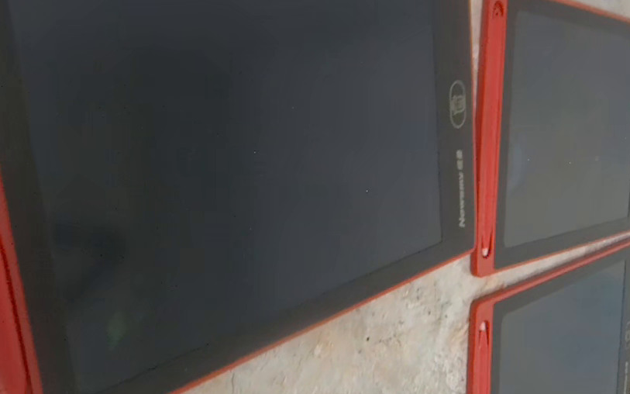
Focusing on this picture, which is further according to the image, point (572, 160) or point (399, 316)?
point (572, 160)

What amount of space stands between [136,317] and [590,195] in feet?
1.04

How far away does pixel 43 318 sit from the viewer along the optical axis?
0.14 metres

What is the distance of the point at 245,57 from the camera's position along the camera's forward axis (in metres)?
0.17

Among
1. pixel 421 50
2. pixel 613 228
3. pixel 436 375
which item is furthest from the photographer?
pixel 613 228

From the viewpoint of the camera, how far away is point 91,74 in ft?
0.47

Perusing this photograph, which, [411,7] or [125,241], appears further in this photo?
[411,7]

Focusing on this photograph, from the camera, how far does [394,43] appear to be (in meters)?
0.22

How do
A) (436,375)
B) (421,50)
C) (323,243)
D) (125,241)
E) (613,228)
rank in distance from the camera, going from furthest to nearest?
(613,228) > (436,375) > (421,50) > (323,243) > (125,241)

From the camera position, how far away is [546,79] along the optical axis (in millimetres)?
307

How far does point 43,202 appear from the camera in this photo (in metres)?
0.14

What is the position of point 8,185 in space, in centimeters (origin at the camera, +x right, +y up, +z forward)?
(-8.1, 0.3, 13.4)

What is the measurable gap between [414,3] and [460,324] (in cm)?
15.7

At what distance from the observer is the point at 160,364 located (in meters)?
0.17

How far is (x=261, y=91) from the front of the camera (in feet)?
0.59

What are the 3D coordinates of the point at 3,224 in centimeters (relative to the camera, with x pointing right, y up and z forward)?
(-8.2, -0.7, 13.3)

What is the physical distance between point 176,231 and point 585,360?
0.33 metres

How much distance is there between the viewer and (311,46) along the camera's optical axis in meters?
0.19

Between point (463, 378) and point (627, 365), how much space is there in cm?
22.5

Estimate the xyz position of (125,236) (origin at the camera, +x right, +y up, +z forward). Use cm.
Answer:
(-5.8, -1.1, 15.6)

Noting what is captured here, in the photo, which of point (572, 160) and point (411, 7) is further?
point (572, 160)

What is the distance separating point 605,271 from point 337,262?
0.889ft

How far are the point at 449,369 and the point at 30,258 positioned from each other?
0.22 metres
